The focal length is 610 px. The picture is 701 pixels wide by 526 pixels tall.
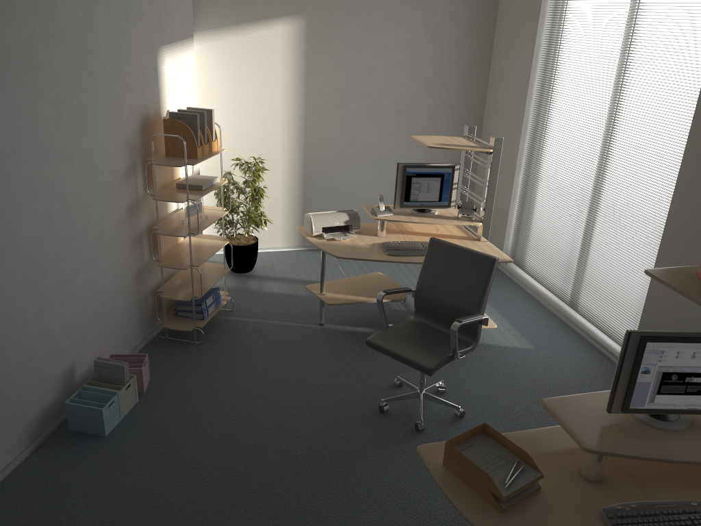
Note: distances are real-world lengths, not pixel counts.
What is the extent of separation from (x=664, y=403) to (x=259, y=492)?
2.02m

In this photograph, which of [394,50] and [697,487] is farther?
[394,50]

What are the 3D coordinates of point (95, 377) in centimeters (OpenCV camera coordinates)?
(-159, 72, 379)

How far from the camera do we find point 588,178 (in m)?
4.96

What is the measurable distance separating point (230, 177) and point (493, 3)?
10.4 feet

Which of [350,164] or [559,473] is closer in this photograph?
[559,473]

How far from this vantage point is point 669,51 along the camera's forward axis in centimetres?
407

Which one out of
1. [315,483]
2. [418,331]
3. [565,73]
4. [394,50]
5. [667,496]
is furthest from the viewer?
[394,50]

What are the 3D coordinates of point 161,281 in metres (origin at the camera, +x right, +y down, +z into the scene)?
(-1.39, 0.14, 4.48)

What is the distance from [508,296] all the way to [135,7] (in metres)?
3.90

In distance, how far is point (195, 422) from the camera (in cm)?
375

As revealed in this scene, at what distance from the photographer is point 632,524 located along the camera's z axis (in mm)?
2147

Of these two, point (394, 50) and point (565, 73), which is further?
point (394, 50)

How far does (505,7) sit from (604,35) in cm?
153

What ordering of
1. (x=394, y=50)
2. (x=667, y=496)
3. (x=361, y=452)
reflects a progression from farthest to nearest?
(x=394, y=50)
(x=361, y=452)
(x=667, y=496)

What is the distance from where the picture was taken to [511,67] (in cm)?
592

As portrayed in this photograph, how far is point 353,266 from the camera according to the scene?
20.2ft

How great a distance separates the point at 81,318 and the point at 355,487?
197cm

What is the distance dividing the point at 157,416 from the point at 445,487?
2.15 meters

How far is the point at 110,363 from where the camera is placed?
3.74 meters

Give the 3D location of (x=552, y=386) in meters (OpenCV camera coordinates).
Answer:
(1.44, 0.88, 4.31)

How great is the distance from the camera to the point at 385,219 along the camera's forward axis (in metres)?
4.79

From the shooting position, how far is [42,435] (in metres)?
3.52
